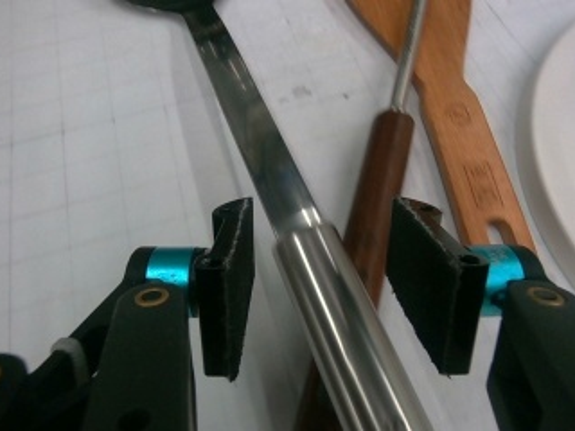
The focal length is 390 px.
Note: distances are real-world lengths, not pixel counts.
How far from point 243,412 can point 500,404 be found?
0.088 m

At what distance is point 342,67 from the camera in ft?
0.622

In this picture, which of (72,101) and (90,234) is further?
(72,101)

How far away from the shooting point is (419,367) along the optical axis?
0.135 meters

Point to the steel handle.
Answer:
[297,216]

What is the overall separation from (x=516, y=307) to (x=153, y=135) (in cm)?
15.7

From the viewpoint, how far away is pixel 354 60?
19.1 centimetres

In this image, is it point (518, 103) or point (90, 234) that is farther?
point (518, 103)

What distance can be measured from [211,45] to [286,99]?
0.047 meters

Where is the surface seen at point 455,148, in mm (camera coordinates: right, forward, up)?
(68, 159, 27)

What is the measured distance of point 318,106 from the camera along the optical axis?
180 millimetres

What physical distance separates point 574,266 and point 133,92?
0.199 m

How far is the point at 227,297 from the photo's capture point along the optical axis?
0.071 metres

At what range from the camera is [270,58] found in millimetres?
193

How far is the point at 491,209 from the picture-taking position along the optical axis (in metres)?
0.148

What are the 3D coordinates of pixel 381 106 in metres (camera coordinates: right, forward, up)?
(0.043, 0.179, 0.050)

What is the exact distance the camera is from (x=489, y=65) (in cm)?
18.7

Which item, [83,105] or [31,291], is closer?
[31,291]
